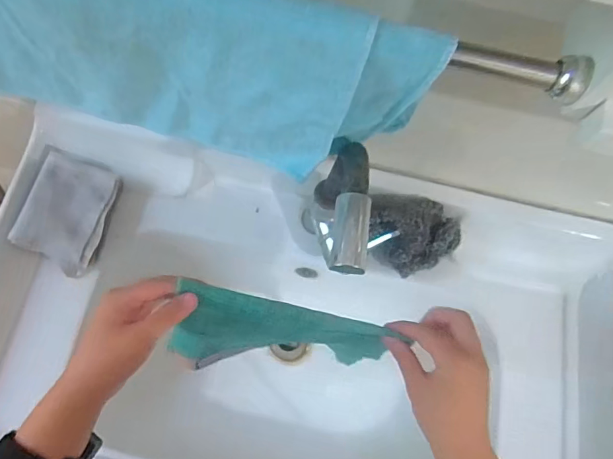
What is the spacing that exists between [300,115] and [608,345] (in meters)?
0.500

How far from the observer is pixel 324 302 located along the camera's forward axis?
2.173 ft

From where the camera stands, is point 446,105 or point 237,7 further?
point 446,105

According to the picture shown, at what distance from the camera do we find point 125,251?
1.972 ft

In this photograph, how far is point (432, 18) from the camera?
0.402 meters

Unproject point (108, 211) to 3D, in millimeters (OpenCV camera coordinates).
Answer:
(-261, -24, 589)

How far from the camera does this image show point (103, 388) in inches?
13.13

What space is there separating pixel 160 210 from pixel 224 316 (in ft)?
0.919

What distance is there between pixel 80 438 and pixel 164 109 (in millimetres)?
285

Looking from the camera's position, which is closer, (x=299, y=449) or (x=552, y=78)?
(x=552, y=78)

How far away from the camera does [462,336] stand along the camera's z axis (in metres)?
0.399

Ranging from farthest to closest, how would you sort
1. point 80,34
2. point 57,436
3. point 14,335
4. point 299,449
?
point 299,449 → point 14,335 → point 80,34 → point 57,436

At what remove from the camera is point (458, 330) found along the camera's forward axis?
401 mm

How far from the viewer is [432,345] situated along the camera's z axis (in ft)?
1.284

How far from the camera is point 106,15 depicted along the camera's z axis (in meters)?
0.329

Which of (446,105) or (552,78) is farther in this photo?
(446,105)

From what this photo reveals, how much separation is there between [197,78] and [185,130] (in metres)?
0.074

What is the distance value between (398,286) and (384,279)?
2.2 cm

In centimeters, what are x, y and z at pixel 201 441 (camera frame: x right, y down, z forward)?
(-14.0, 28.4, 58.9)

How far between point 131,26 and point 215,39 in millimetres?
62

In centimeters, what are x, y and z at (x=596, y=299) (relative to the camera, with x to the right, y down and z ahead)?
(37.2, 9.3, 62.6)

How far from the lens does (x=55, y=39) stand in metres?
0.358

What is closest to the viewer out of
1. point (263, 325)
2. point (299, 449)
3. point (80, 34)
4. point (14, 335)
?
point (80, 34)
